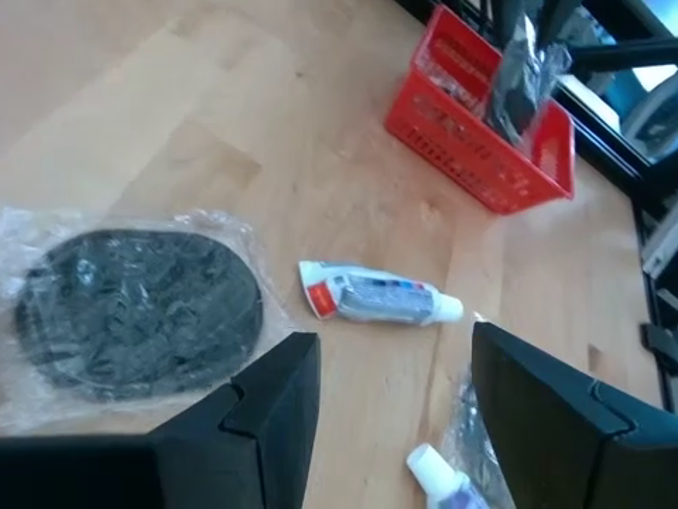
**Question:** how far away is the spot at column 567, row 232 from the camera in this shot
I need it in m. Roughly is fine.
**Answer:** Approx. 0.42 metres.

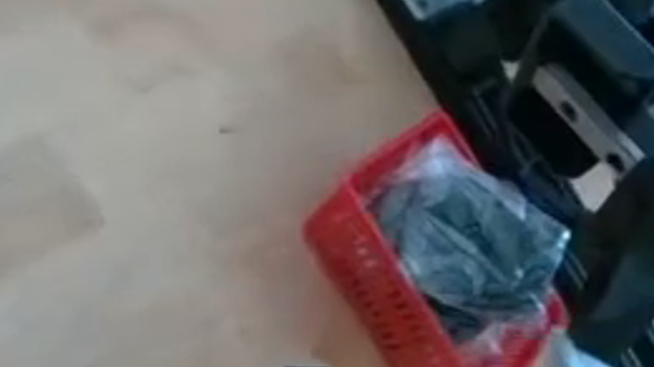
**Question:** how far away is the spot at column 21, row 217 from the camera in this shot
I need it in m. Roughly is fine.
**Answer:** Approx. 0.36 metres.

